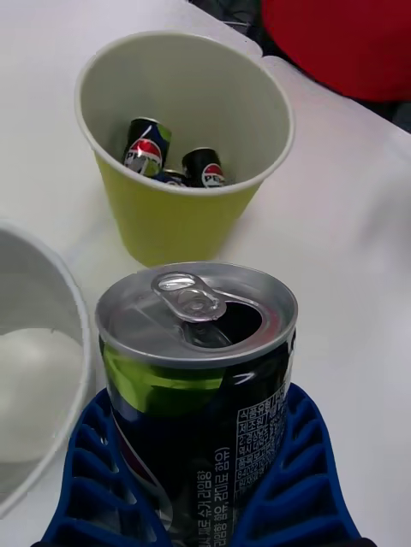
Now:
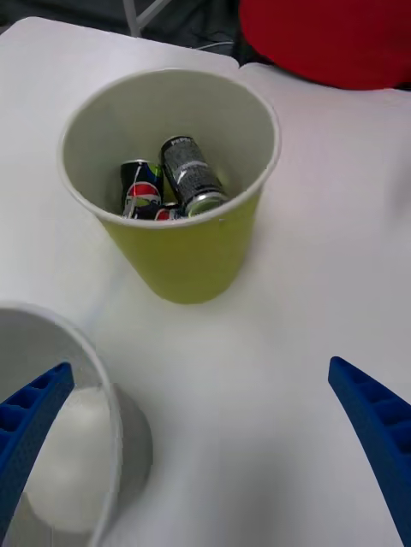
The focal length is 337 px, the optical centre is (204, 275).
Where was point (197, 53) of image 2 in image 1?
[225, 27]
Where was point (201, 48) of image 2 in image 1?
[227, 22]
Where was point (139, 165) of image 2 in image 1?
[151, 124]
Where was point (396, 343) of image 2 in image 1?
[336, 352]
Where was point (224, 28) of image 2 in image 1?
[252, 11]
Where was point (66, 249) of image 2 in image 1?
[48, 185]
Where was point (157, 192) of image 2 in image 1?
[159, 154]
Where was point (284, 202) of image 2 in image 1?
[271, 200]
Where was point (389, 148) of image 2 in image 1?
[375, 178]
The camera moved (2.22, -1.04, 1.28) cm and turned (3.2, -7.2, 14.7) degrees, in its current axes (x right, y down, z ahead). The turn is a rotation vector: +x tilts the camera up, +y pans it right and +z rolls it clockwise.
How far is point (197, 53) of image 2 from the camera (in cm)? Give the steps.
In image 1: (225, 27)
Lens distortion: small
Corrected for the turn = (225, 27) rotated by (-3.2, 7.2, -14.7) degrees = (206, 51)
Shift in x = 206 - 197 = 9 px, too small to triangulate
Depth by eye ≈ 74.0 cm
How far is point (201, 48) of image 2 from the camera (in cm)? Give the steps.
In image 1: (227, 22)
Lens distortion: small
Corrected for the turn = (227, 22) rotated by (-3.2, 7.2, -14.7) degrees = (207, 46)
Shift in x = 207 - 201 = 6 px, too small to triangulate
Depth by eye ≈ 214.2 cm
